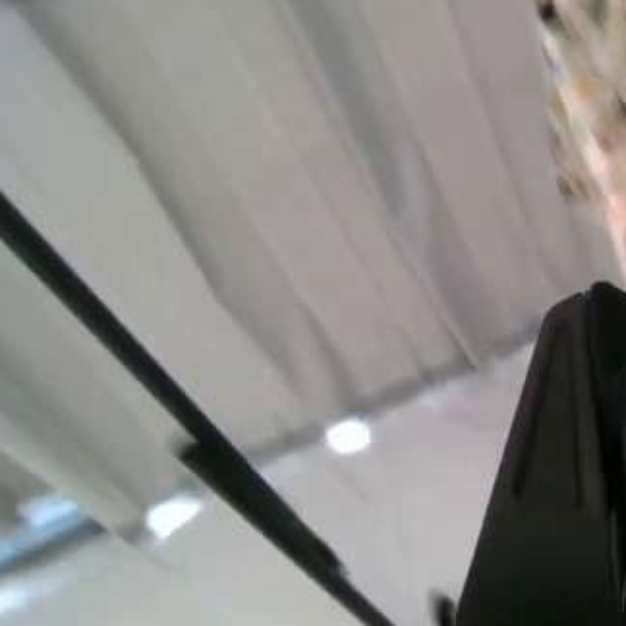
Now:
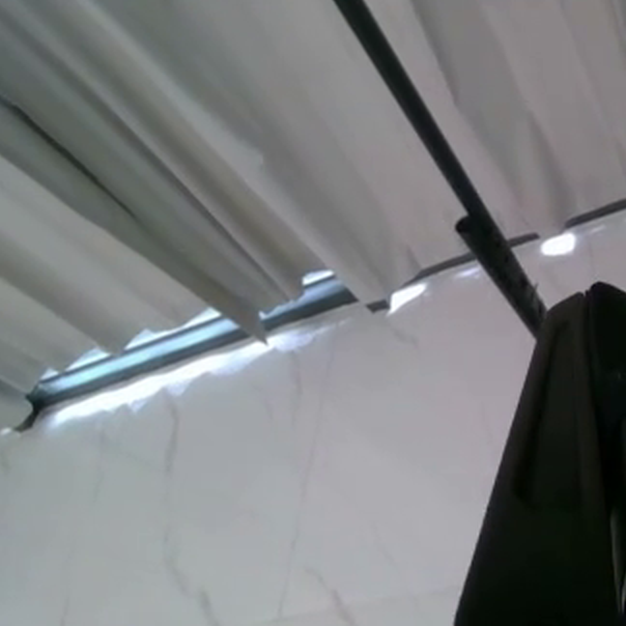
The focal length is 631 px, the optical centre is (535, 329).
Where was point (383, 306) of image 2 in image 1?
[142, 532]
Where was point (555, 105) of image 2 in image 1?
[328, 295]
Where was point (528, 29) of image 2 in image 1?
[292, 226]
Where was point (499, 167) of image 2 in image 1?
[273, 360]
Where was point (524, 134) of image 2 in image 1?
[298, 325]
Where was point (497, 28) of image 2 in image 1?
[259, 225]
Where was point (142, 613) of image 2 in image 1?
out of view
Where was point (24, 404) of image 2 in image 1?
out of view
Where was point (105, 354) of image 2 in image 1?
out of view
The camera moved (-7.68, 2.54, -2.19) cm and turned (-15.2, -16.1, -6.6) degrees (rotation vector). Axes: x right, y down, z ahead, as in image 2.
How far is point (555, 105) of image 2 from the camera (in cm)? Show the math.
In image 1: (328, 295)
Lens distortion: small
Corrected for the turn = (328, 295) rotated by (15.2, 16.1, 6.6) degrees = (522, 112)
Shift in x = 522 - 555 = -33 px
Pixels from centre = 522 - 535 = -13 px
Depth = (focal length * move right - pixels from centre * move ahead) / shift = (631 * (-7.68) - (-13) * (-2.19)) / (-33) = (-4846.08 - 28.47) / (-33) = -4874.55 / (-33) = 147.7 cm
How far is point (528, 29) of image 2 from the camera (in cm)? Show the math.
In image 1: (292, 226)
Lens distortion: small
Corrected for the turn = (292, 226) rotated by (15.2, 16.1, 6.6) degrees = (492, 36)
Shift in x = 492 - 528 = -36 px
Pixels from centre = 492 - 535 = -43 px
Depth = (focal length * move right - pixels from centre * move ahead) / shift = (631 * (-7.68) - (-43) * (-2.19)) / (-36) = (-4846.08 - 94.17) / (-36) = -4940.25 / (-36) = 137.2 cm
